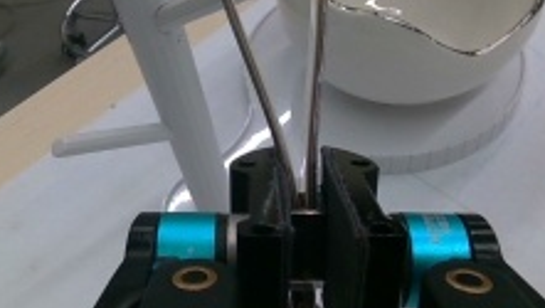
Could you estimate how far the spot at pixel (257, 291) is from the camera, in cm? 8.1
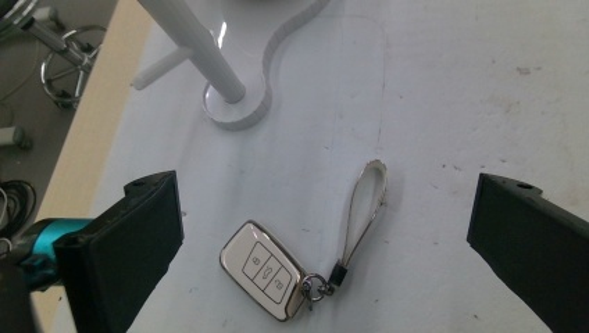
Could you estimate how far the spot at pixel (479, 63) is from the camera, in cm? 23.2
